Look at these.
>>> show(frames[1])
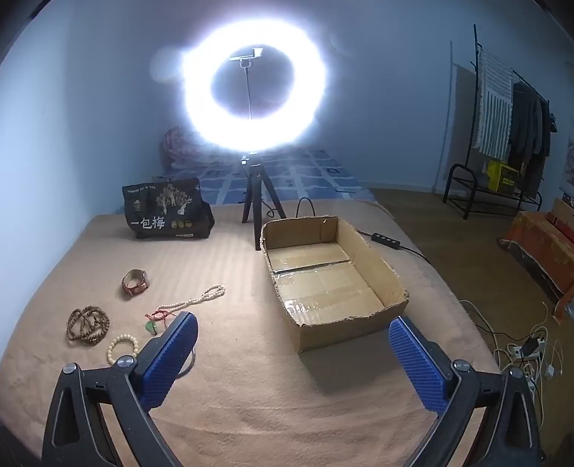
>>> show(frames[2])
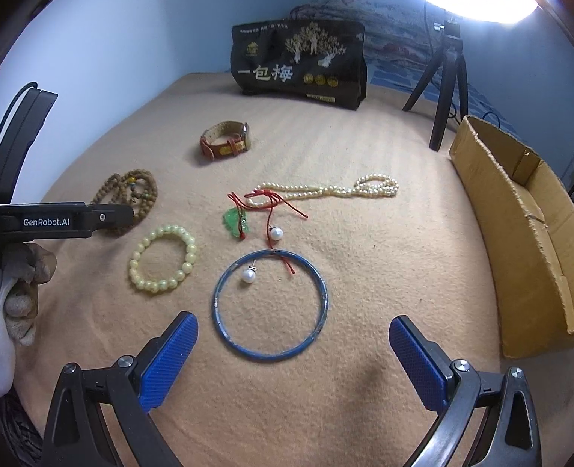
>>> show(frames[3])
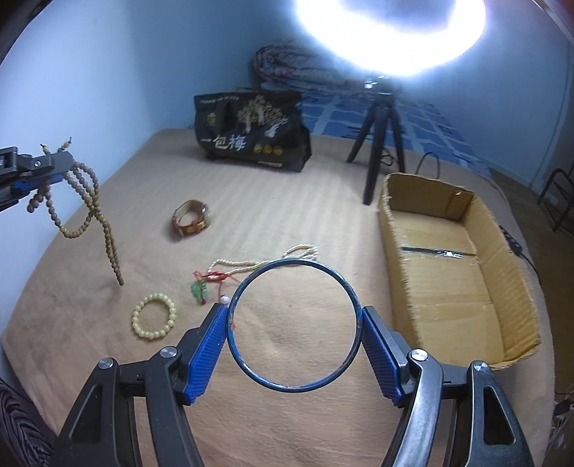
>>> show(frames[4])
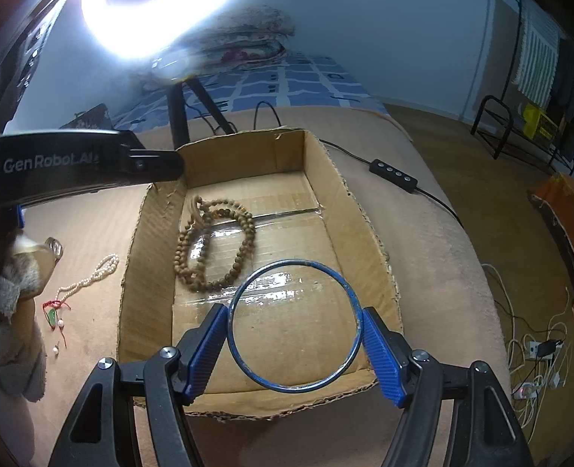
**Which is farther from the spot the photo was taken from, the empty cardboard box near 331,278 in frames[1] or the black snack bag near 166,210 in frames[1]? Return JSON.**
{"result": "black snack bag"}

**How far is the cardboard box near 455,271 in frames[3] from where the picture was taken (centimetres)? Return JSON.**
{"result_cm": 24.0}

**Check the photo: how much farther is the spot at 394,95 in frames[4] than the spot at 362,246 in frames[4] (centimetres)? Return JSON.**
{"result_cm": 114.6}

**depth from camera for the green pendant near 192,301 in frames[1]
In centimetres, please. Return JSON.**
{"result_cm": 34.7}

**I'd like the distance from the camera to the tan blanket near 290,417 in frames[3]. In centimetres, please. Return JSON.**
{"result_cm": 15.1}

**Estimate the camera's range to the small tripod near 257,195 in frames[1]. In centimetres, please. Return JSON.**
{"result_cm": 48.4}

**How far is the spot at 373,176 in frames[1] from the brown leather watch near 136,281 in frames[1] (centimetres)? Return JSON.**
{"result_cm": 185.5}

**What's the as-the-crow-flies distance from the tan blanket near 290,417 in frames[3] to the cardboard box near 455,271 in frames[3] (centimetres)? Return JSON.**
{"result_cm": 25.9}

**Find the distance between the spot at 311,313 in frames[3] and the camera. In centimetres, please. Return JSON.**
{"result_cm": 22.3}

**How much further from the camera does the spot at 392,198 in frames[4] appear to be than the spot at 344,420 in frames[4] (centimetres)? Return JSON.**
{"result_cm": 13.8}

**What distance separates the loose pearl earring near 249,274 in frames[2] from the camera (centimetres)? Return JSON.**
{"result_cm": 14.1}

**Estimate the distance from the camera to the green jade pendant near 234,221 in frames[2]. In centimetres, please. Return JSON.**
{"result_cm": 17.4}

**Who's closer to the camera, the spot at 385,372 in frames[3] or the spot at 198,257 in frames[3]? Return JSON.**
{"result": "spot at 385,372 in frames[3]"}

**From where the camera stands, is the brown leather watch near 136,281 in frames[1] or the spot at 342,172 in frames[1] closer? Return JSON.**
{"result": "brown leather watch near 136,281 in frames[1]"}

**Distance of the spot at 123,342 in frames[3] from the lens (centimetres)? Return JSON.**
{"result_cm": 19.4}

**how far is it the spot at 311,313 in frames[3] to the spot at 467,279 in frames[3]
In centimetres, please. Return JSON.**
{"result_cm": 21.3}

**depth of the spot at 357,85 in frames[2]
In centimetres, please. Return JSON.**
{"result_cm": 27.7}

